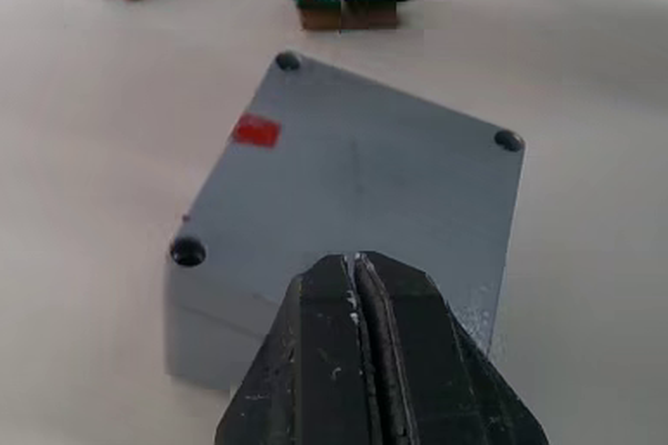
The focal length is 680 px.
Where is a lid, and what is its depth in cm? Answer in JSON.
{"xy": [376, 179], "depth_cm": 15.5}
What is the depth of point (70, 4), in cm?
24.4
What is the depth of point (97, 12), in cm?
24.4
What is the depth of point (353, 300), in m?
0.077
